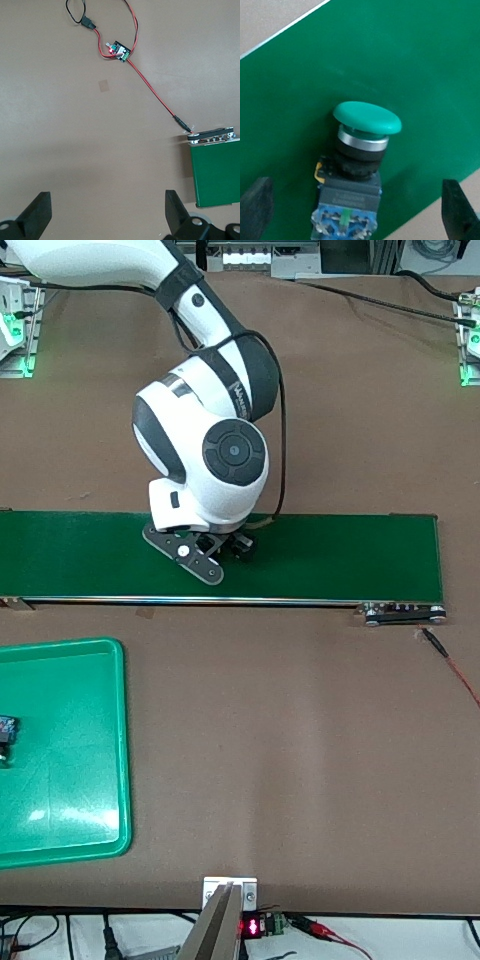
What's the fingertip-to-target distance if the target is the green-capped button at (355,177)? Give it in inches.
0.3
